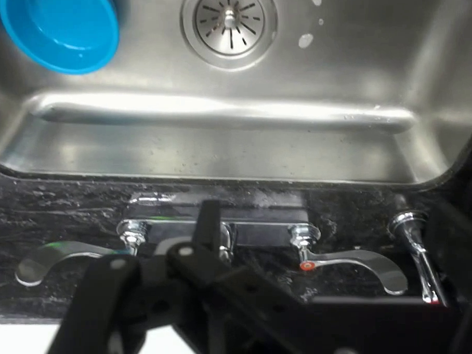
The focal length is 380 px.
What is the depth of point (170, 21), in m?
0.450
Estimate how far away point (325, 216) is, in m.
0.499
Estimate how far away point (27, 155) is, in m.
0.454
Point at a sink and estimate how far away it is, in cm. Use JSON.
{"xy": [246, 89], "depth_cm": 51.8}
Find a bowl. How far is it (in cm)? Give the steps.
Position in the image: (60, 26)
Endpoints: (3, 27), (118, 27)
Size in pixels = 118 - 3 = 115 px
Real size ≈ 12.5 cm
Distance = focal length * real size / size in pixels = 380 * 12.5 / 115 = 41.3 cm
